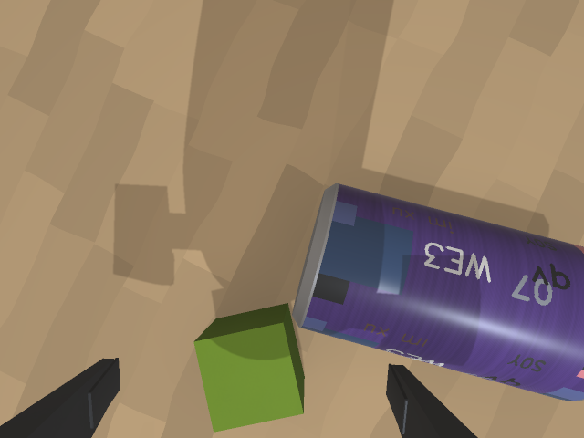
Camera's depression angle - 87°
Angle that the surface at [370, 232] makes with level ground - 28°
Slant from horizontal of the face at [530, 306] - 8°
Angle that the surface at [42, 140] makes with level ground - 0°
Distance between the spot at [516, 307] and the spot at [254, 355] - 11 cm
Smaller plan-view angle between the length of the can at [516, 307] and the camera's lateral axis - 15°
